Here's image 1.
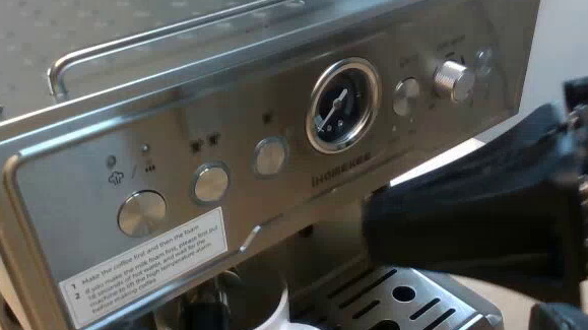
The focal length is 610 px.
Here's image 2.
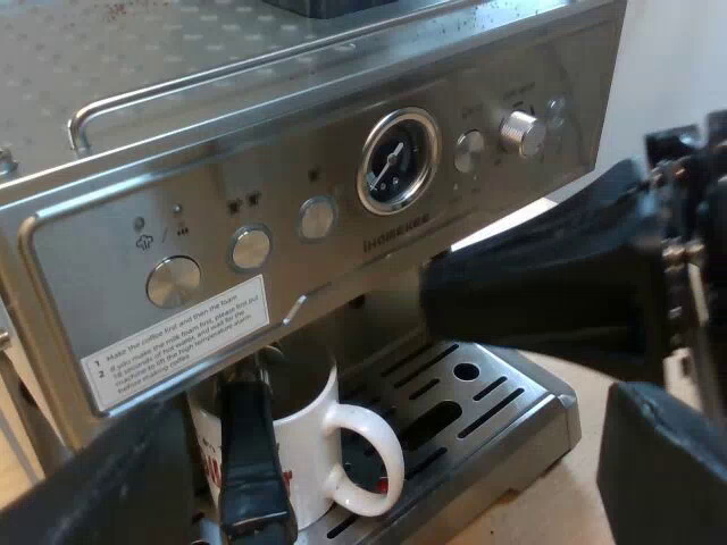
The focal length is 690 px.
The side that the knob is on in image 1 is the right.
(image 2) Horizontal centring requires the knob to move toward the left.
